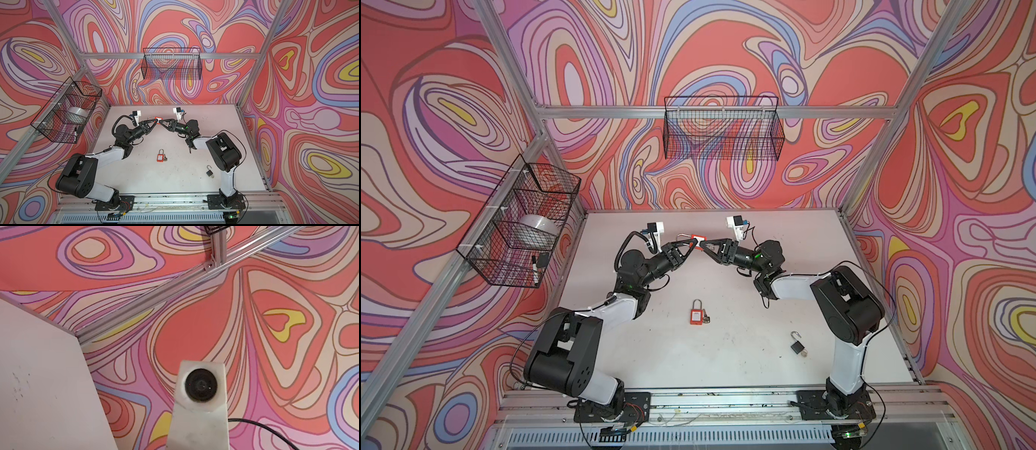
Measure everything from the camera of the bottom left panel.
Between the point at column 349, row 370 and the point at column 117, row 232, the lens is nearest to the point at column 117, row 232.
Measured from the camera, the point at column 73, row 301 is 72 cm away.
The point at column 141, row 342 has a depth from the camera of 85 cm.
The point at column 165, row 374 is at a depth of 81 cm.
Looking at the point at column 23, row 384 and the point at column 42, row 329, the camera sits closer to the point at column 23, row 384.
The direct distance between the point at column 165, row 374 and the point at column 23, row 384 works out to 40 cm.
